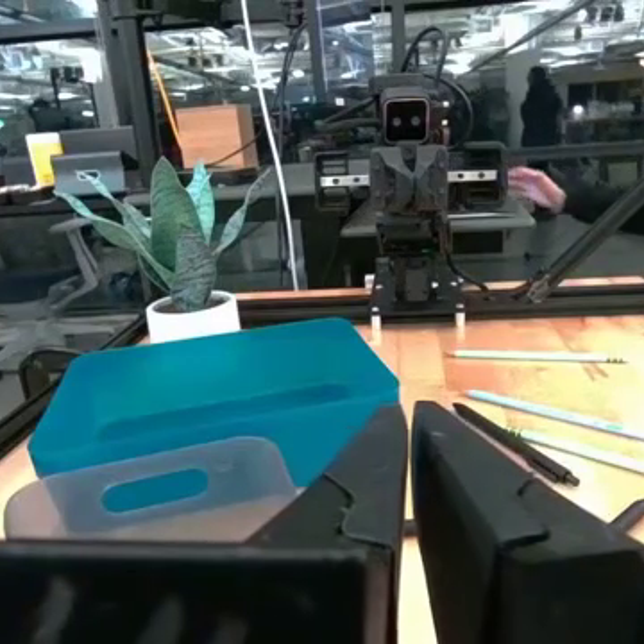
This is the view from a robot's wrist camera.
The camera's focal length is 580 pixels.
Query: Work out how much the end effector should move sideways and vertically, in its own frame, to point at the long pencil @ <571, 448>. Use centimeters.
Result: 15.7 centimetres to the right, then 18.6 centimetres down
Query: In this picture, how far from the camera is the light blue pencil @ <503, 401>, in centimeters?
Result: ~52.8 centimetres
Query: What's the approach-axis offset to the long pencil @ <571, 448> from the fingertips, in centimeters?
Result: ~29.5 centimetres
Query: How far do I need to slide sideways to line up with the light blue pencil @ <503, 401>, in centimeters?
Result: 12.3 centimetres to the right
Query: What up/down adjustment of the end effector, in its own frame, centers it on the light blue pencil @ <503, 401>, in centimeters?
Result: 18.8 centimetres down
